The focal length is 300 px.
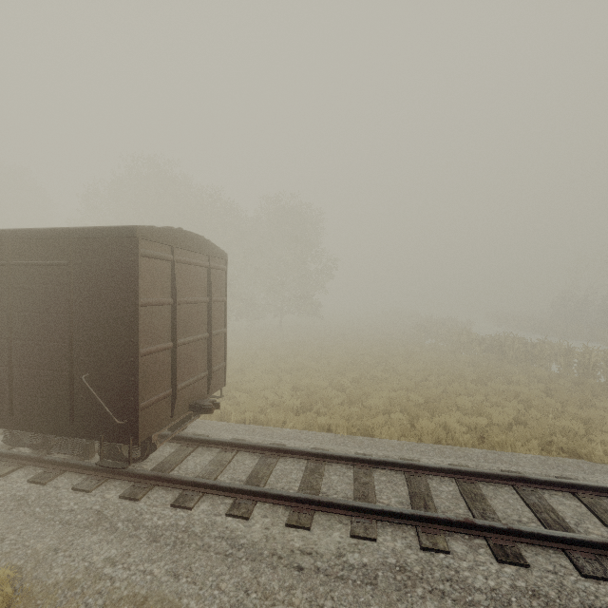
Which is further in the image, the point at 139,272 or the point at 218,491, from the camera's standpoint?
the point at 218,491

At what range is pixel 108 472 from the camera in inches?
240

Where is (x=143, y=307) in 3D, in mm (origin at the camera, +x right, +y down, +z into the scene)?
(-2767, 57, 5254)

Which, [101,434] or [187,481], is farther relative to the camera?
[187,481]

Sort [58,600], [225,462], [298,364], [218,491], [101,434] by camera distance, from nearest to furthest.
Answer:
[58,600] → [101,434] → [218,491] → [225,462] → [298,364]

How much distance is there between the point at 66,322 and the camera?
17.5 ft

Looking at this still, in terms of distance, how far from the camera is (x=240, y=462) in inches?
266

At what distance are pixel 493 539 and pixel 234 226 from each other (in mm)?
27883

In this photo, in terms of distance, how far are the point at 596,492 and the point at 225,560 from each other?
6.85 m

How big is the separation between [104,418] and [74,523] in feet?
5.71

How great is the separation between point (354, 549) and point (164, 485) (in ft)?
11.9

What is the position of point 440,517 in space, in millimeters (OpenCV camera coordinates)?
(2183, 3415, 4867)

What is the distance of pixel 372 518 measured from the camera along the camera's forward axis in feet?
16.5

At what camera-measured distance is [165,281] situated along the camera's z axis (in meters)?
5.82

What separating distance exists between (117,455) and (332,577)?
4.38 meters

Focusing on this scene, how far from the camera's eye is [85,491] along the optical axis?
565 cm

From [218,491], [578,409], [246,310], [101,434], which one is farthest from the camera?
[246,310]

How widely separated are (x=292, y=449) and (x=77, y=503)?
4.04 metres

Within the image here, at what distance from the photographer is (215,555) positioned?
179 inches

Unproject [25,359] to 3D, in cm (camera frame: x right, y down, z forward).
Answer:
(-507, 101, 553)

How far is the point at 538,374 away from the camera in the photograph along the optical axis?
15.7 m

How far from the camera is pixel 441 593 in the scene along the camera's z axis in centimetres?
399

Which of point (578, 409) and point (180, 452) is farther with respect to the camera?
point (578, 409)
